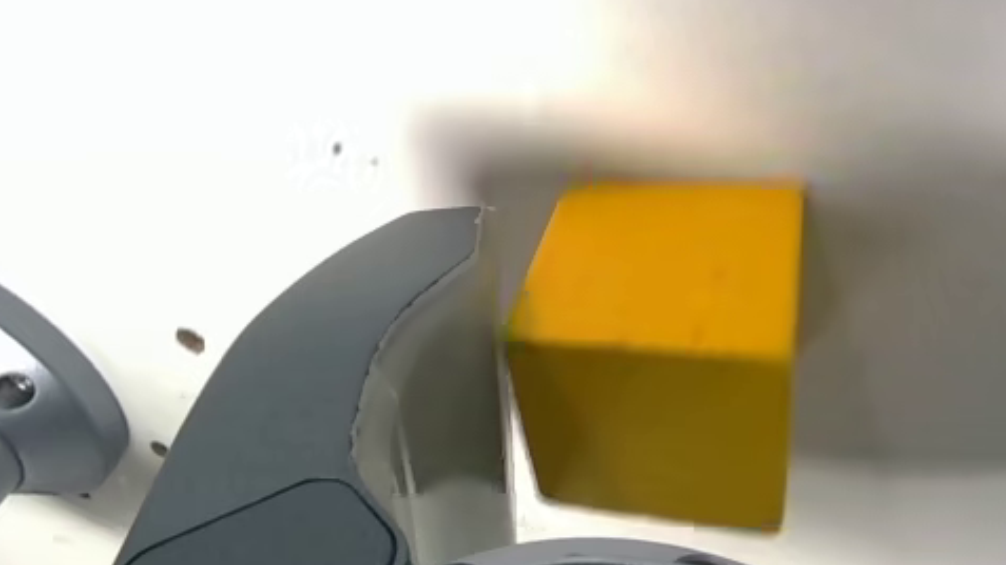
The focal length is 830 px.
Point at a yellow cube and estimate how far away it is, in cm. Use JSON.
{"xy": [652, 321], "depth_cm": 11.3}
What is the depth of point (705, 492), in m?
0.121
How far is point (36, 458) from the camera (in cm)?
25.2
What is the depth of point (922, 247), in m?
0.133
